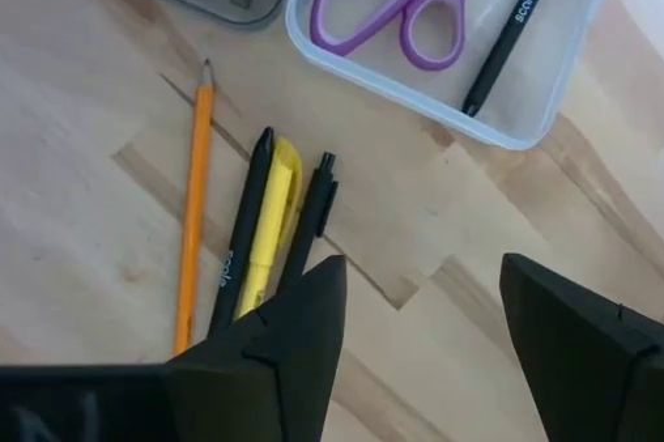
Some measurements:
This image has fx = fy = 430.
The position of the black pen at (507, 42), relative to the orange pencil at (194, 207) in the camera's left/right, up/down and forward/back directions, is 15.8 cm to the right, 8.8 cm up and 2.0 cm forward.
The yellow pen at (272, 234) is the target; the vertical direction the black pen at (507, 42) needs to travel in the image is down.
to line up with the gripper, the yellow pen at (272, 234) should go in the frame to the right.
